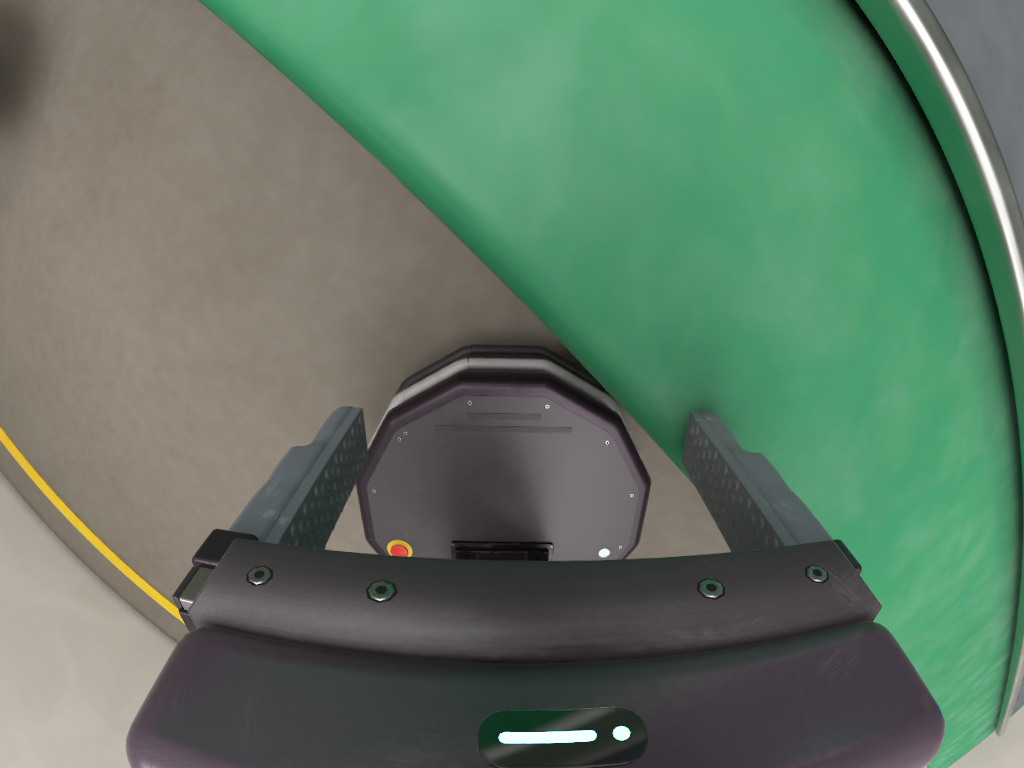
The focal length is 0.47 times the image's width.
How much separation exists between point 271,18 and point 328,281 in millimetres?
859

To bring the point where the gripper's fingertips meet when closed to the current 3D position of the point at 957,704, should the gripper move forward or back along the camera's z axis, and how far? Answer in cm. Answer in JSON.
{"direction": "forward", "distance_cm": 15.1}

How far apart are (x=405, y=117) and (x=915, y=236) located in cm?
18.5

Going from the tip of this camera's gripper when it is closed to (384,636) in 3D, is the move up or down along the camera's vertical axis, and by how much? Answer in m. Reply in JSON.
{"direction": "down", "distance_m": 0.016}

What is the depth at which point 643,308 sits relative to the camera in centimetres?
14.6

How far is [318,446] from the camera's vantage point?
0.427 ft

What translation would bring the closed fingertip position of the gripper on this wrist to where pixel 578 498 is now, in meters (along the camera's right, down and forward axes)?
(0.106, 0.174, 0.631)

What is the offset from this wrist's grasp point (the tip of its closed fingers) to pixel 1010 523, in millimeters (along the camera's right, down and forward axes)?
(333, 77, 32)

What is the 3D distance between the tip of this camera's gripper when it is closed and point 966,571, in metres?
0.32

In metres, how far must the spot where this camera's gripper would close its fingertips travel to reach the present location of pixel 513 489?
0.64

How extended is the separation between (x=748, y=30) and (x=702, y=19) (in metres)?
0.02

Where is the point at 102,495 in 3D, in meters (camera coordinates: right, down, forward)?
(-1.308, 0.356, 1.136)

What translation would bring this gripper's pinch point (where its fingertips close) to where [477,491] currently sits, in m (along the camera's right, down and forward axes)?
(-0.062, 0.160, 0.624)

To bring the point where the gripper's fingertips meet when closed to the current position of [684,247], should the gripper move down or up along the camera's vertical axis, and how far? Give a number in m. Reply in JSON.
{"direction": "up", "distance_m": 0.060}

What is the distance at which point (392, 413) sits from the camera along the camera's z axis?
74.8 cm

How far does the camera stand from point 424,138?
0.416 ft

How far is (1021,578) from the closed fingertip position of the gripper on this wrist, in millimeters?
425

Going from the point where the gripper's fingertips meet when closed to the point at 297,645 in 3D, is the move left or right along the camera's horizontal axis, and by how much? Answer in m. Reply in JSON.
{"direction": "left", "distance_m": 0.035}

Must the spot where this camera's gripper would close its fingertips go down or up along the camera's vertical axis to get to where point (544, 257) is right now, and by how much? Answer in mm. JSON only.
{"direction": "up", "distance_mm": 55}

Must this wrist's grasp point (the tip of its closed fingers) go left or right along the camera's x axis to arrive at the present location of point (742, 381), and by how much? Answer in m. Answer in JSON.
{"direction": "right", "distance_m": 0.074}
